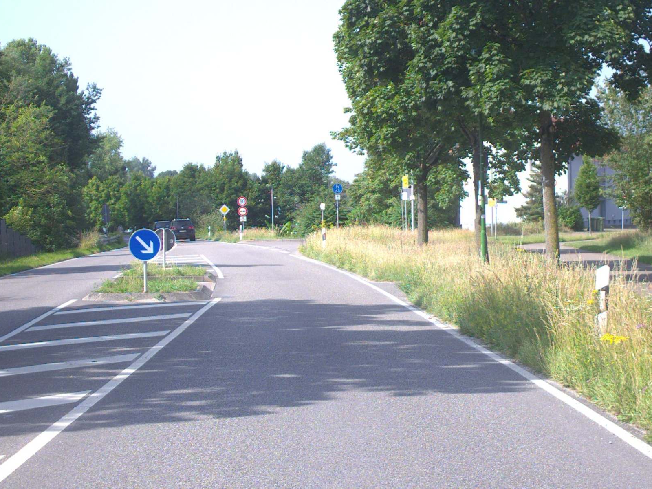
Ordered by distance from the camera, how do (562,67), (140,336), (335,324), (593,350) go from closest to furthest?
1. (593,350)
2. (140,336)
3. (335,324)
4. (562,67)

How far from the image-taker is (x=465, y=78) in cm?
2646

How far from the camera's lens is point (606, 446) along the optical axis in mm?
9720

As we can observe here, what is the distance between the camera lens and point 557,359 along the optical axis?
1374 centimetres

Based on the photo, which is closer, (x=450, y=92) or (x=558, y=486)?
(x=558, y=486)

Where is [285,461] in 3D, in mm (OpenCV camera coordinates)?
(-260, 1395, 9028)

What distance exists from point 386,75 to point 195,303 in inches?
250

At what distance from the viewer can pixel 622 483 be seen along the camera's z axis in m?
8.35

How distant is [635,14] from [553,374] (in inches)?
509

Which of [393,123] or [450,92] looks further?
[393,123]

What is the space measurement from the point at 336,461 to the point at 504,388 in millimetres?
4325

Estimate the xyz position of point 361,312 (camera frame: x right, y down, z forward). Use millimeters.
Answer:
(597, 1133, 23437)

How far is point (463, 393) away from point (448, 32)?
1486 cm

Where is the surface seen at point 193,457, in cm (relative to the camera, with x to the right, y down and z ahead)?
(-87, 139, 920)

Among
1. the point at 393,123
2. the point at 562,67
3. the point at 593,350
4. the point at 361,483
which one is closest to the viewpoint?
the point at 361,483

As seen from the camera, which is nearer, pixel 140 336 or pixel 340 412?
pixel 340 412

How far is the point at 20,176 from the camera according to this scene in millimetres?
68924

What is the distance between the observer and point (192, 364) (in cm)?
1503

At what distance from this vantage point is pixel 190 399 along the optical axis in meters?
12.2

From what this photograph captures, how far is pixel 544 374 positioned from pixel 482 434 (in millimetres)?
3851

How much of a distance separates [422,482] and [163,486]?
1530mm

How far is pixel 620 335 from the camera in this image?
38.3 feet

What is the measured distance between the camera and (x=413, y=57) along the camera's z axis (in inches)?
1147
